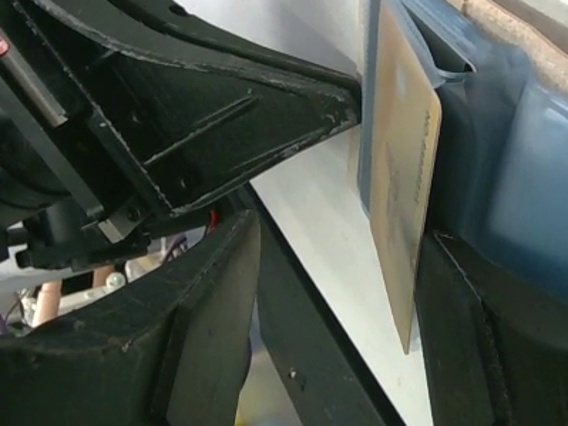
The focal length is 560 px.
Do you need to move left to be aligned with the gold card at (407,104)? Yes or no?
no

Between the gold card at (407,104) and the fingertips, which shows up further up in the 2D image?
In the 2D image, the gold card at (407,104) appears further up.

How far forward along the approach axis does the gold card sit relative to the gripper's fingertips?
Something like 2 centimeters.

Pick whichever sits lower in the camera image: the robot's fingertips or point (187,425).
In the camera image, point (187,425) appears lower than the robot's fingertips.

